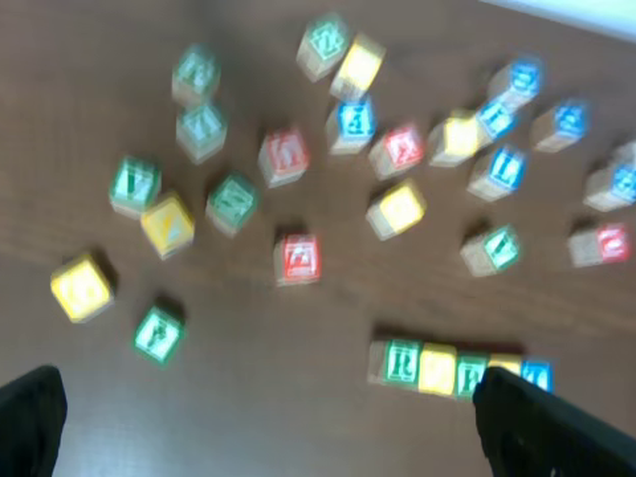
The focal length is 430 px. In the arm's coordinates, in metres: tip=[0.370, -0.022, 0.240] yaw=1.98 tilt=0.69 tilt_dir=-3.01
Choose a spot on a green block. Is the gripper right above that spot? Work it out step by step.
Green block: at (159, 335)
Where the gripper would land: (194, 345)
Offset right in the image: about -0.027 m
Offset up in the image: about 0.008 m
Image right, in the arm's axes = (cos(yaw), sin(yaw)) = (cos(1.98), sin(1.98)) = (-0.398, 0.917)
Image up, in the arm's axes = (-sin(yaw), cos(yaw)) = (-0.917, -0.398)
Move = offset right * image right + offset up * image up = -0.027 * (-0.398, 0.917) + 0.008 * (-0.917, -0.398) = (0.003, -0.028) m
New position = tip + move = (0.370, -0.022) + (0.003, -0.028) = (0.373, -0.050) m
Distance to move = sqrt(0.003^2 + (-0.028)^2) = 0.028 m
Lined up (within 0.02 m)? 0.028 >= 0.02, so no
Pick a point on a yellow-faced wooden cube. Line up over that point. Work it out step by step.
Yellow-faced wooden cube: at (164, 220)
Where the gripper would land: (194, 345)
Offset right in the image: about -0.028 m
Offset up in the image: about 0.092 m
Image right, in the arm's axes = (cos(yaw), sin(yaw)) = (cos(1.98), sin(1.98)) = (-0.398, 0.917)
Image up, in the arm's axes = (-sin(yaw), cos(yaw)) = (-0.917, -0.398)
Move = offset right * image right + offset up * image up = -0.028 * (-0.398, 0.917) + 0.092 * (-0.917, -0.398) = (-0.073, -0.062) m
New position = tip + move = (0.370, -0.022) + (-0.073, -0.062) = (0.297, -0.084) m
Distance to move = sqrt((-0.073)^2 + (-0.062)^2) = 0.096 m
Lined up already (within 0.02 m)? 0.096 >= 0.02, so no
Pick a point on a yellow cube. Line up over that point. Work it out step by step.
Yellow cube: at (82, 292)
Where the gripper would land: (194, 345)
Offset right in the image: about -0.081 m
Offset up in the image: about 0.037 m
Image right, in the arm's axes = (cos(yaw), sin(yaw)) = (cos(1.98), sin(1.98)) = (-0.398, 0.917)
Image up, in the arm's axes = (-sin(yaw), cos(yaw)) = (-0.917, -0.398)
Move = offset right * image right + offset up * image up = -0.081 * (-0.398, 0.917) + 0.037 * (-0.917, -0.398) = (-0.002, -0.089) m
New position = tip + move = (0.370, -0.022) + (-0.002, -0.089) = (0.368, -0.111) m
Distance to move = sqrt((-0.002)^2 + (-0.089)^2) = 0.089 m
Lined up already (within 0.02 m)? 0.089 >= 0.02, so no
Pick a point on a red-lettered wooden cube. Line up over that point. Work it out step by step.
Red-lettered wooden cube: at (398, 150)
Where the gripper would land: (194, 345)
Offset right in the image: about 0.165 m
Offset up in the image: about 0.165 m
Image right, in the arm's axes = (cos(yaw), sin(yaw)) = (cos(1.98), sin(1.98)) = (-0.398, 0.917)
Image up, in the arm's axes = (-sin(yaw), cos(yaw)) = (-0.917, -0.398)
Move = offset right * image right + offset up * image up = 0.165 * (-0.398, 0.917) + 0.165 * (-0.917, -0.398) = (-0.217, 0.086) m
New position = tip + move = (0.370, -0.022) + (-0.217, 0.086) = (0.153, 0.064) m
Distance to move = sqrt((-0.217)^2 + 0.086^2) = 0.233 m
Lined up already (within 0.02 m)? 0.233 >= 0.02, so no
